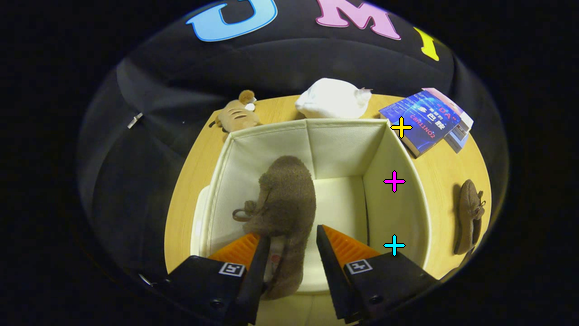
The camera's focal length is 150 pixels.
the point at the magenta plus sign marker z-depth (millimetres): 142
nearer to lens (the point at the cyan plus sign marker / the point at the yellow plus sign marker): point at the cyan plus sign marker
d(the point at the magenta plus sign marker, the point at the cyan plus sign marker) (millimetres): 87
